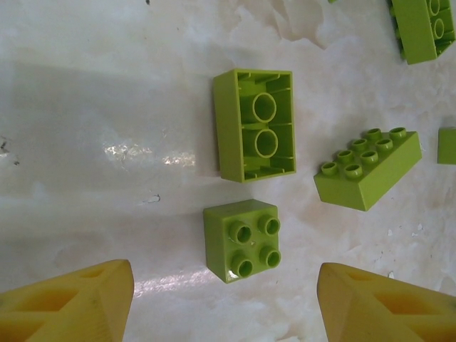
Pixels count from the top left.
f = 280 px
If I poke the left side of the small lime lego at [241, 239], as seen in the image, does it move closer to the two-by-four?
yes
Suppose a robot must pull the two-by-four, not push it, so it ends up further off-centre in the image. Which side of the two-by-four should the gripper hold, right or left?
right
